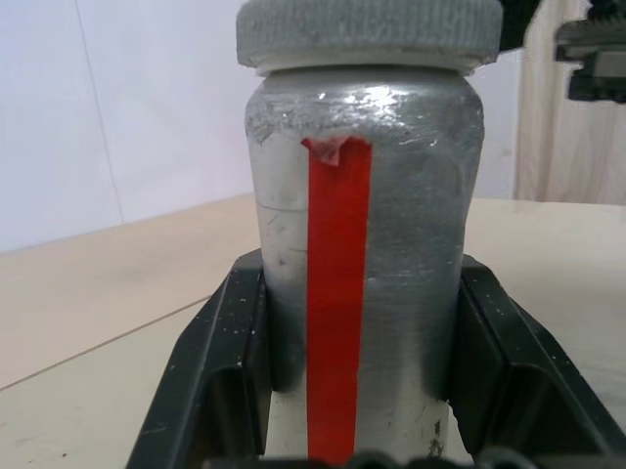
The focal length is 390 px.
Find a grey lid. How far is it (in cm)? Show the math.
Location: (284, 34)
Edge pixels: (237, 37), (499, 37)
Size in the image = 499 - 237 = 262 px
Actual size ≈ 4.3 cm
Depth = focal length · actual size / size in the image = 390 · 4.3 / 262 = 6.4 cm
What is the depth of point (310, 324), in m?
0.068
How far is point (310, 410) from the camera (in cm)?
7.5
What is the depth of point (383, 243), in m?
0.061
